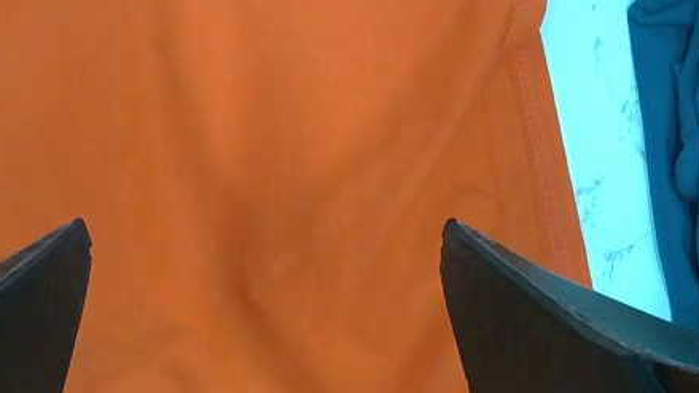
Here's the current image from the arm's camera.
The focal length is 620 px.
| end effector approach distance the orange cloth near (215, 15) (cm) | 16 |
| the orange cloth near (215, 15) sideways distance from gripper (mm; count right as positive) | -23 |
